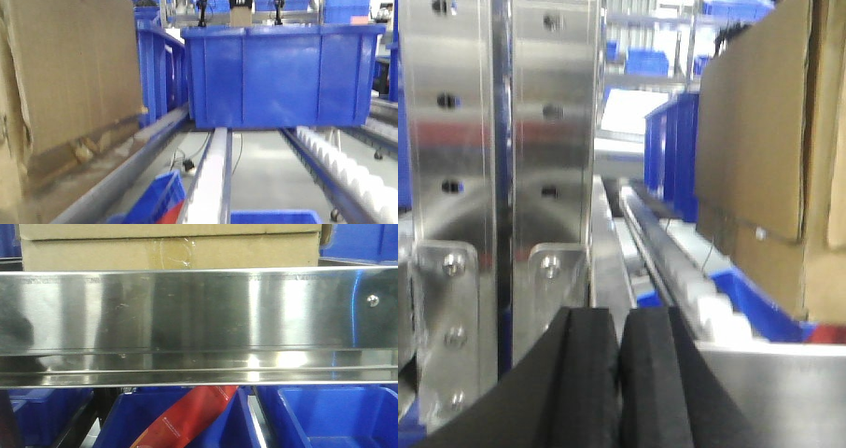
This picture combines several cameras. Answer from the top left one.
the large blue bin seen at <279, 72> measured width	17.7 centimetres
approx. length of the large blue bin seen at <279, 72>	33.9 centimetres
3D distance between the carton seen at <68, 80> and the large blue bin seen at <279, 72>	42.5 centimetres
